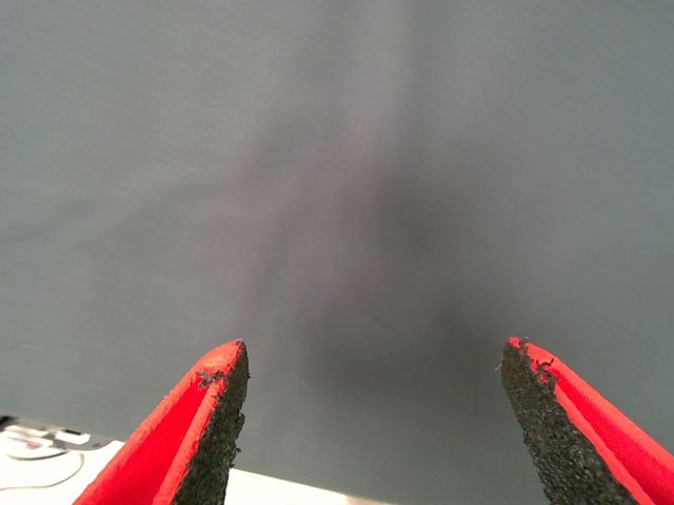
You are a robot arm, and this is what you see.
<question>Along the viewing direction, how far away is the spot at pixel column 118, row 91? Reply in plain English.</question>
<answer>From where the picture was taken, the spot at pixel column 118, row 91 is about 14.0 centimetres away.</answer>
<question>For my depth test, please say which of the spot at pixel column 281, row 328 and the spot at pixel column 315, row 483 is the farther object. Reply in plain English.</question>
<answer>Of the spot at pixel column 281, row 328 and the spot at pixel column 315, row 483, the more remote from the camera is the spot at pixel column 315, row 483.</answer>
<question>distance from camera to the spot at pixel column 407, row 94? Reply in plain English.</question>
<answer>Relative to the camera, the spot at pixel column 407, row 94 sits at a depth of 14.9 centimetres.</answer>
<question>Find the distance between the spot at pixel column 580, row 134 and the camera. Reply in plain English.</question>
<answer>The spot at pixel column 580, row 134 is at a depth of 16.0 centimetres.</answer>
